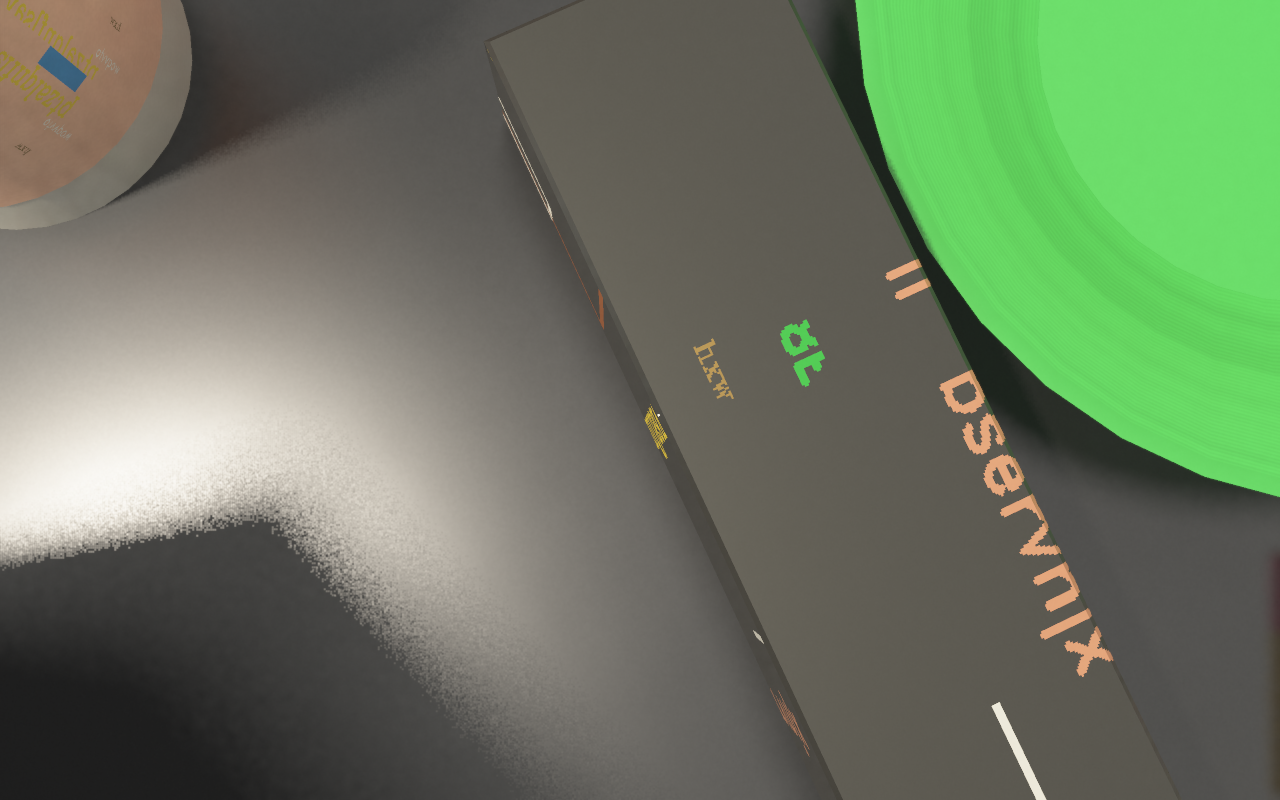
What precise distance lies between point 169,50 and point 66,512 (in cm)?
8.3

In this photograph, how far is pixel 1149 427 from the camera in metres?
0.200

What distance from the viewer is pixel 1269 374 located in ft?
0.693

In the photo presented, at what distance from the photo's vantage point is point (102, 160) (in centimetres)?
20.7

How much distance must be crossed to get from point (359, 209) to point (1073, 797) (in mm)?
154

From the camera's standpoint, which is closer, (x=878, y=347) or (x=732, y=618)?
(x=878, y=347)

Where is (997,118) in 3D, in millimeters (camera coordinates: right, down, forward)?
(63, -50, 216)

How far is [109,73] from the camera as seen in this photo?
19.3 cm

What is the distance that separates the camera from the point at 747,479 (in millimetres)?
181

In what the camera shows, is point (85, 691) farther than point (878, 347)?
Yes

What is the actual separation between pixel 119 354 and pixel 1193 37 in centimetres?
20.4

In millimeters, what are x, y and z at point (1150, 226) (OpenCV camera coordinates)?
(93, -31, 221)

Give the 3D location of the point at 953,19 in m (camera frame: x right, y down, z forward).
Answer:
(0.055, -0.067, 0.214)

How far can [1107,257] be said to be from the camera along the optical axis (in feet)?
0.709

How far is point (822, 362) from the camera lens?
18.3 centimetres

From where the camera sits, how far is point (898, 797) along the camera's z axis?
17.7 centimetres

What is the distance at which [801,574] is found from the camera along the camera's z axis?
180 mm

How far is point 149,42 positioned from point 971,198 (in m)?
0.141

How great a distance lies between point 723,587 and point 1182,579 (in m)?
0.083

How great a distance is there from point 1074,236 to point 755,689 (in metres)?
0.098
